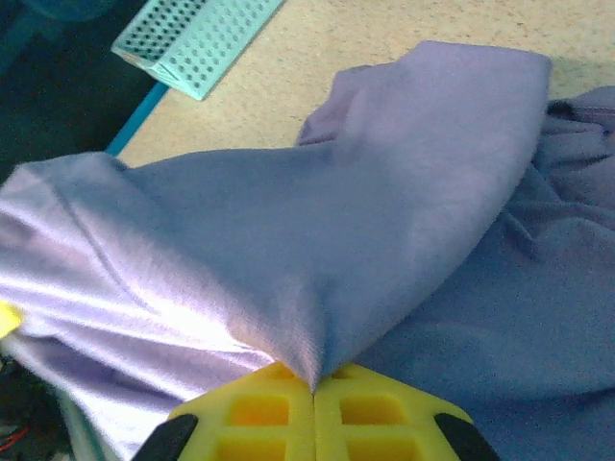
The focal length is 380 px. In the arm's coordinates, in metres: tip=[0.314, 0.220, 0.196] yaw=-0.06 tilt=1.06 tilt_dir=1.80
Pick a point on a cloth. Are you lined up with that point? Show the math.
Cloth: pixel (199, 298)
Spot straight below the gripper: (314, 374)
Offset right in the image: about -0.015 m
Offset up in the image: about 0.013 m
Image right, in the arm's axes = (cos(yaw), sin(yaw)) = (cos(-0.06), sin(-0.06)) = (0.998, -0.060)
Image up, in the arm's axes = (-sin(yaw), cos(yaw)) = (0.060, 0.998)
Move = offset right * image right + offset up * image up = -0.015 * (0.998, -0.060) + 0.013 * (0.060, 0.998) = (-0.014, 0.014) m
New position = tip + move = (0.314, 0.220) + (-0.014, 0.014) = (0.300, 0.234) m
Length of the move = sqrt((-0.014)^2 + 0.014^2) = 0.01980 m
Lined up (within 0.02 m)? 0.01980 < 0.02, so yes
